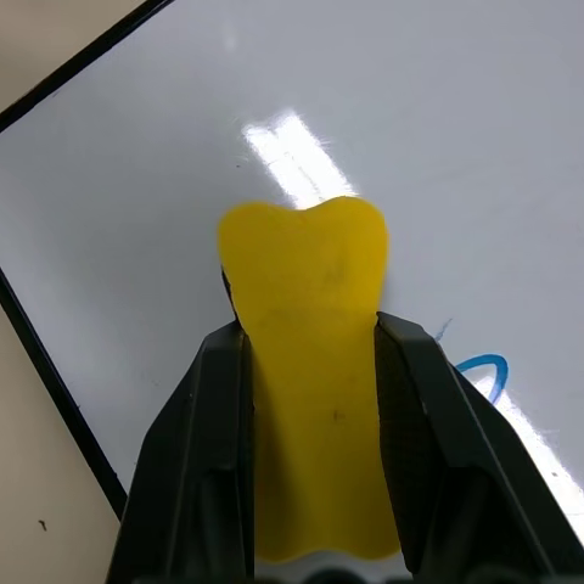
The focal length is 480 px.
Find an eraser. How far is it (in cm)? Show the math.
Position in the image: (310, 366)
Opposite edges: (301, 210), (315, 551)
Apparent size = √((315 - 301)² + (551 - 210)²) = 341 px
True size ≈ 6.6 cm
Depth = focal length × true size / apparent size = 480 × 6.6 / 341 = 9.3 cm
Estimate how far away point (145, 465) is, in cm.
6.4
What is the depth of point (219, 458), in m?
0.063
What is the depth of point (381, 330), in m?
0.089
